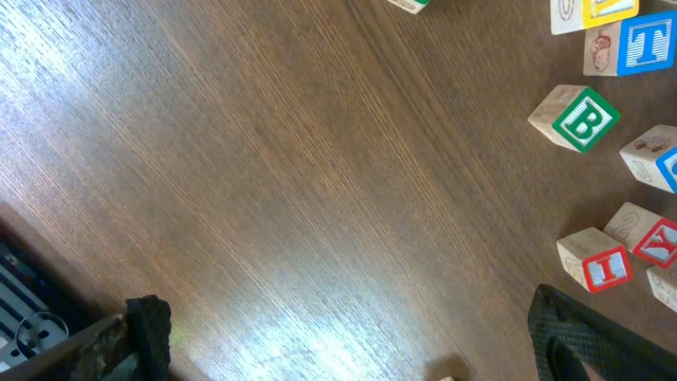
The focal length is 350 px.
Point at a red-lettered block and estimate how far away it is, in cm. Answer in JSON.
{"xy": [645, 231], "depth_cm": 23.4}
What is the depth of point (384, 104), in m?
0.241
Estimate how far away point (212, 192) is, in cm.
26.6
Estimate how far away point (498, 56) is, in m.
0.229
